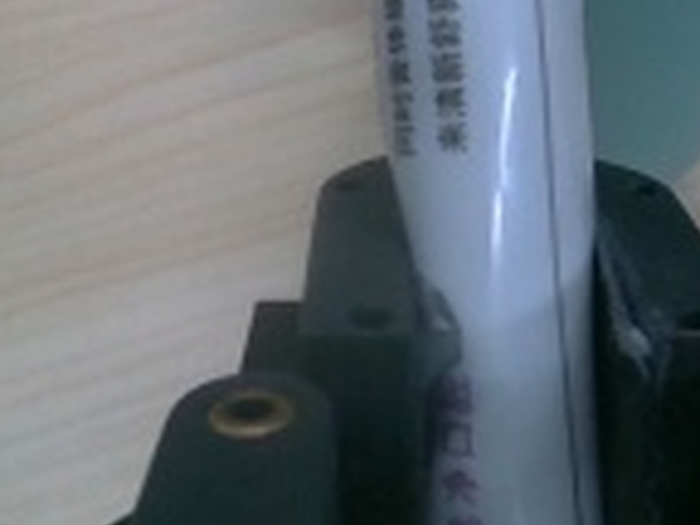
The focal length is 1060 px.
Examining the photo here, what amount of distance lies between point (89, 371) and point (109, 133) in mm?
56

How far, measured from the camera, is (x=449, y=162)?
84 millimetres

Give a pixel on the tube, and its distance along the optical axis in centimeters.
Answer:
[473,85], 8.3 centimeters

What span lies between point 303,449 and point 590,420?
3.0 centimetres

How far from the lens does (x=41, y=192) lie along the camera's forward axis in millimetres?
230

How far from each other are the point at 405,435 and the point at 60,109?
0.182 m

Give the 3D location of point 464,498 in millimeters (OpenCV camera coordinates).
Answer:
(9, 19, 88)

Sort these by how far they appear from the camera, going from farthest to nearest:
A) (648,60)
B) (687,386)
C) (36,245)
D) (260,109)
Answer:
(260,109)
(36,245)
(648,60)
(687,386)

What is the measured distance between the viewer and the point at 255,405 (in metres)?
0.074

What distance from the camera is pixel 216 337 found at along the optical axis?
222 millimetres

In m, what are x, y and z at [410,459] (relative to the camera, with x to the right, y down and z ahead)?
(0.005, 0.014, 0.079)

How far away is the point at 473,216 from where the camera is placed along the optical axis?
0.276 feet

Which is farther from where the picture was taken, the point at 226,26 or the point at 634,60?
the point at 226,26

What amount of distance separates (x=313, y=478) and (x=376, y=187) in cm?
4.3

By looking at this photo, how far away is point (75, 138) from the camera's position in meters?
0.237

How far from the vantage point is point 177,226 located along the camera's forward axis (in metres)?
0.232

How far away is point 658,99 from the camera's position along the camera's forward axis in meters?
0.181
